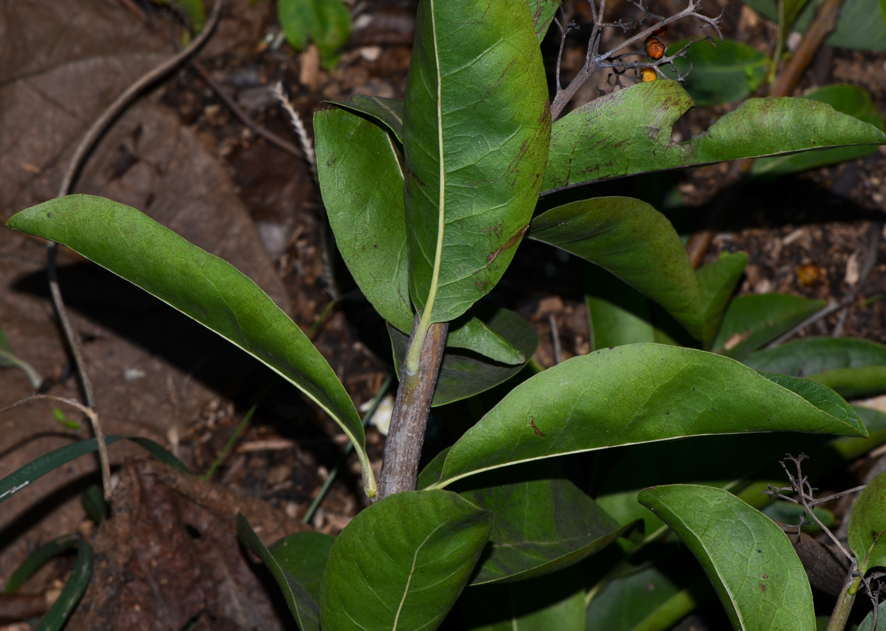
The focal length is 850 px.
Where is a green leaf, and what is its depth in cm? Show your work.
Location: (636, 408)
Opposite edges: (452, 447), (835, 394)
Size in pixels = √((835 − 452)² + (447 − 394)²) = 387 px
Actual size ≈ 10.1 cm
Depth = focal length × actual size ÷ size in pixels = 850 × 10.1 ÷ 387 = 22.2 cm
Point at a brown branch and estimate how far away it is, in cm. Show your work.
Location: (411, 414)
Opposite edges: (390, 494), (436, 324)
Size in pixels = √((436 − 390)² + (494 − 324)²) = 176 px
Actual size ≈ 5.0 cm
Depth = focal length × actual size ÷ size in pixels = 850 × 5.0 ÷ 176 = 24.1 cm
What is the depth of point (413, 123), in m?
0.21
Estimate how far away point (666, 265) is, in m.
0.26
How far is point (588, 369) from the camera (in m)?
0.22
